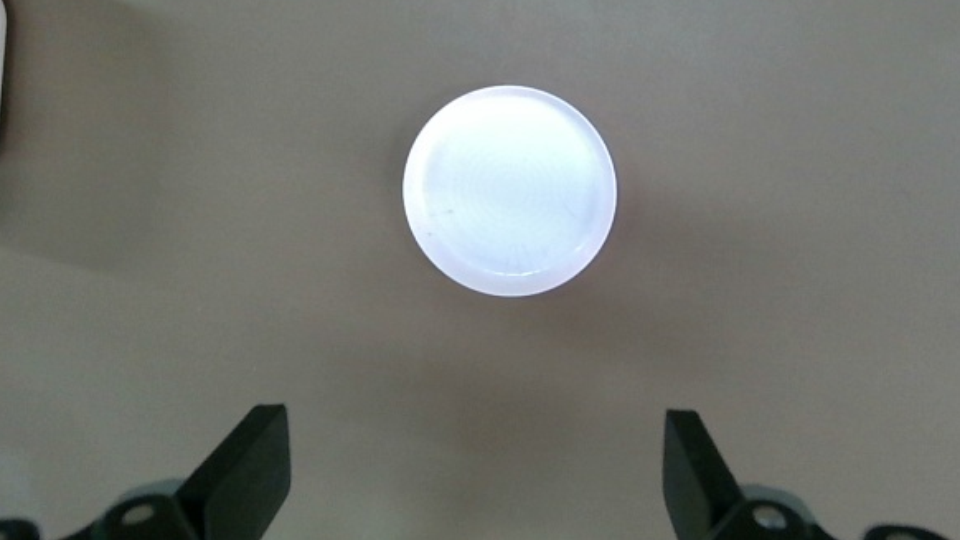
[request] pointing at the white plate @ (508, 174): required horizontal and vertical move
A: 0 centimetres to the right, then 3 centimetres down B: 0 centimetres to the right, then 3 centimetres up
[reply] B: 0 centimetres to the right, then 3 centimetres up
[request] what's the forward distance to the white plate @ (508, 174) from the fingertips along the approach axis
A: 20 centimetres B: 40 centimetres
[reply] B: 40 centimetres
